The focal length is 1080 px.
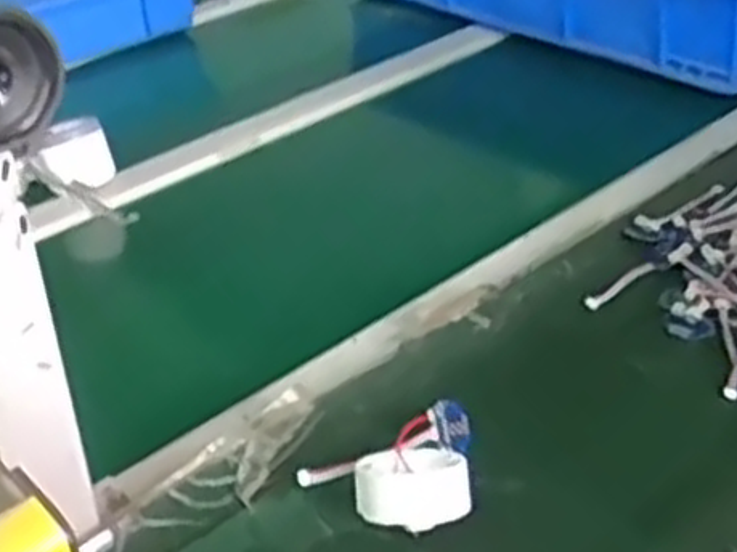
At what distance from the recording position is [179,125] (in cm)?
136.4

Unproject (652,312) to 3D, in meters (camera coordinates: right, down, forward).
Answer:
(0.177, 0.022, 0.683)

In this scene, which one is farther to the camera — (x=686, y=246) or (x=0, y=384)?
(x=686, y=246)

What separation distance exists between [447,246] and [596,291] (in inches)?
27.58

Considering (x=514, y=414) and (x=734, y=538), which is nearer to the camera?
(x=734, y=538)

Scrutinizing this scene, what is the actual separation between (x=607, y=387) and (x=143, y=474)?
26.7 cm

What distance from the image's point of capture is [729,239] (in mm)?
704

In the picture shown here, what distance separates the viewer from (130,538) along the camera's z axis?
526mm

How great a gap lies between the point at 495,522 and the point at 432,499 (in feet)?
0.132

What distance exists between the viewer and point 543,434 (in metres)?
0.593

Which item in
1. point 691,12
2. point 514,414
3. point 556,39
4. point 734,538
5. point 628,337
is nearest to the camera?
point 734,538

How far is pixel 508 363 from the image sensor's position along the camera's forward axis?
0.641 m

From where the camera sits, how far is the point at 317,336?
5.159ft

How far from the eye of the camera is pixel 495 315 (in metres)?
0.674

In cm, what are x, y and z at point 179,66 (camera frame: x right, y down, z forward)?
(-23.9, -26.4, 133.7)

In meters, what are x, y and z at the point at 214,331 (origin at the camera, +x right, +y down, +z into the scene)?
(-0.240, 0.086, 1.666)

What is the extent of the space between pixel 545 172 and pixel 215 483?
77.0 cm

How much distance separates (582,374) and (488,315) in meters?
0.069

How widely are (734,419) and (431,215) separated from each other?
0.820 m

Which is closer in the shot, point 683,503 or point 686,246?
point 683,503

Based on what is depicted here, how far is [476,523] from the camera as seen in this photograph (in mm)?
536

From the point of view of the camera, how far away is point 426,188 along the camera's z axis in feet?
4.530

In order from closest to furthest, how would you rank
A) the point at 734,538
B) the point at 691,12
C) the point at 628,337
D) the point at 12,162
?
the point at 12,162 < the point at 734,538 < the point at 628,337 < the point at 691,12
